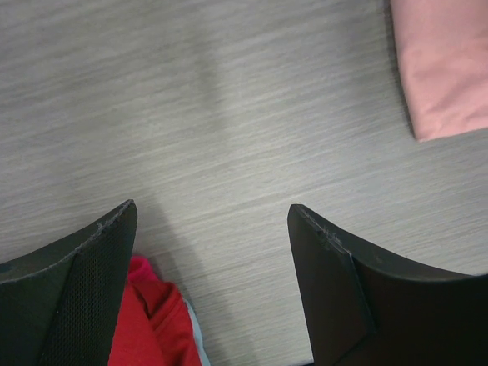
Q: Operator check: the pink fabric at pixel (439, 1) left or right of TCP? Reply in plain English.
A: Measured against the claw, the pink fabric at pixel (439, 1) lies right.
Q: how far in front of the tool tip is the pink fabric at pixel (439, 1), along the approach
Reply in plain English.
A: Measured along the approach axis, the fingertips are short of the pink fabric at pixel (439, 1) by 206 millimetres.
